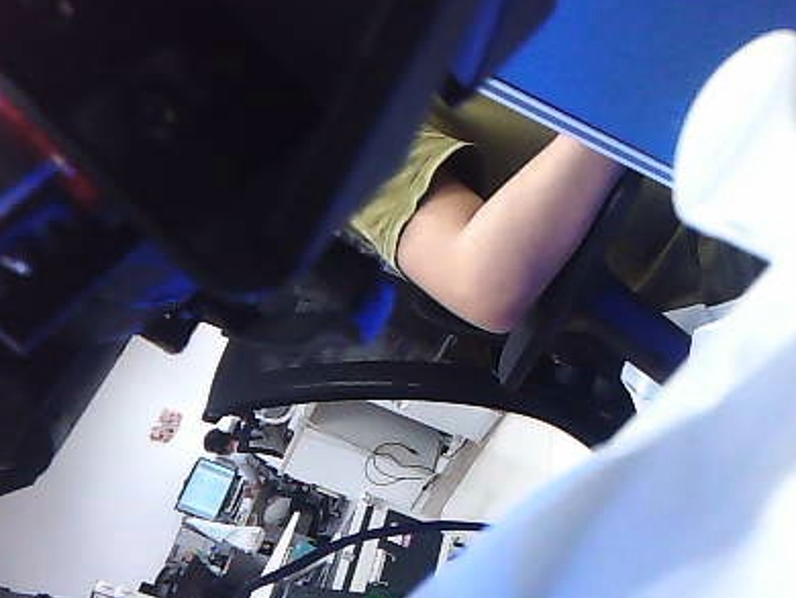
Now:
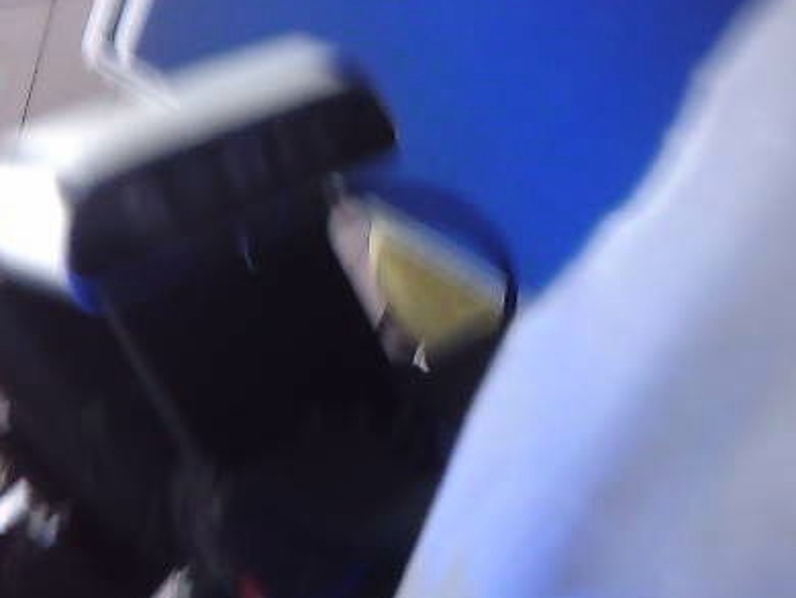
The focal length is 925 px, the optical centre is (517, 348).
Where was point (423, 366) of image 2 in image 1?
moved
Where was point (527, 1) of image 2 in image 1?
out of view
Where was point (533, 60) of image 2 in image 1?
out of view
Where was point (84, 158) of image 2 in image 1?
moved
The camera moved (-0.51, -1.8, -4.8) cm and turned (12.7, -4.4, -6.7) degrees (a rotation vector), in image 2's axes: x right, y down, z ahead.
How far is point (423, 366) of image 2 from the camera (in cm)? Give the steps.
Same point in image 1: it moved, so can't triangulate
Depth by eye ≈ 19.6 cm
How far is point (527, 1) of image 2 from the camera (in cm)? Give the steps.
Same point in image 1: out of view, so can't triangulate
Depth by eye ≈ 42.8 cm
